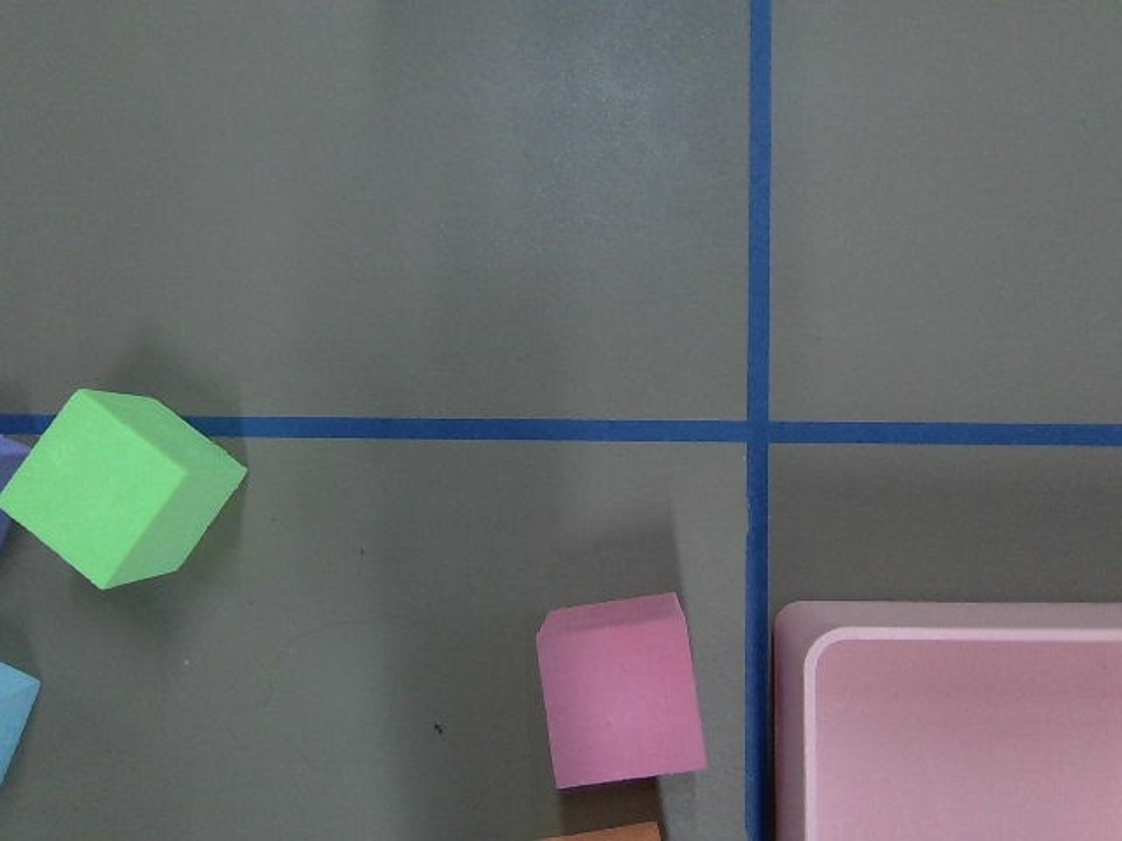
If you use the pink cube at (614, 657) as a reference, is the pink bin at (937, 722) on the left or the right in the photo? right
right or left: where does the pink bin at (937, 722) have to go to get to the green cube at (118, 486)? left
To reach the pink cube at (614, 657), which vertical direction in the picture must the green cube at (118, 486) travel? down
